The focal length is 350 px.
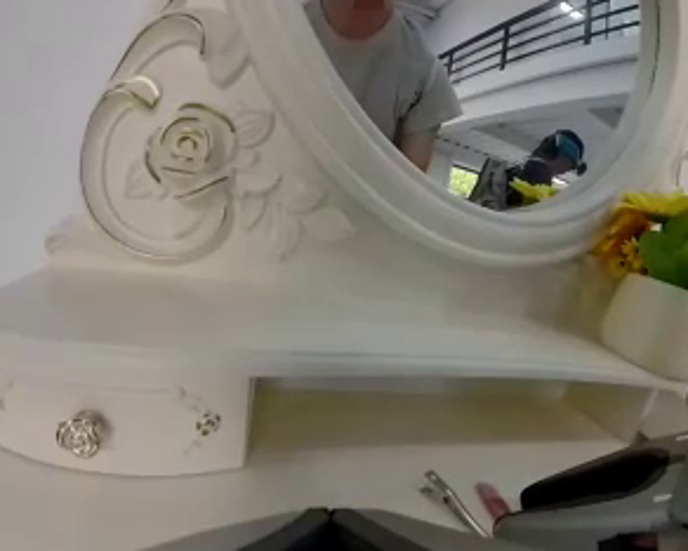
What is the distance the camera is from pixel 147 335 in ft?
0.512

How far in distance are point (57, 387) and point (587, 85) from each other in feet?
13.441

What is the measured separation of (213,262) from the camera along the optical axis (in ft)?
0.887

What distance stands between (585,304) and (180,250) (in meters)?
0.421

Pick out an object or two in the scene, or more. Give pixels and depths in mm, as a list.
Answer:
- small drawer [111, 432]: 154 mm

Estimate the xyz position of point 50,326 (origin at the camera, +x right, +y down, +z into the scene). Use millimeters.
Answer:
(-144, 20, 143)

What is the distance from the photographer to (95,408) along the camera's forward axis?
0.150 meters

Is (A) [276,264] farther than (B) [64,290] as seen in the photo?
Yes

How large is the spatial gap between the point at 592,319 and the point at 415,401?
0.227m

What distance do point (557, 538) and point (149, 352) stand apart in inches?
8.29

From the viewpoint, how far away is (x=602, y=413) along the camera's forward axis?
33.5cm

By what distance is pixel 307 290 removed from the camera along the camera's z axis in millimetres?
294

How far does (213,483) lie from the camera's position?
177 millimetres

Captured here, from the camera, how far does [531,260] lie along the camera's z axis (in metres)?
0.319

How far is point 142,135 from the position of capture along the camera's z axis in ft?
0.754

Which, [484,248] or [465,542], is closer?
[465,542]

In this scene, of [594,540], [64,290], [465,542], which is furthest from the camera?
[64,290]

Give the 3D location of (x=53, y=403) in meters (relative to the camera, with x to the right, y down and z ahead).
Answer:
(-0.151, 0.061, 0.143)
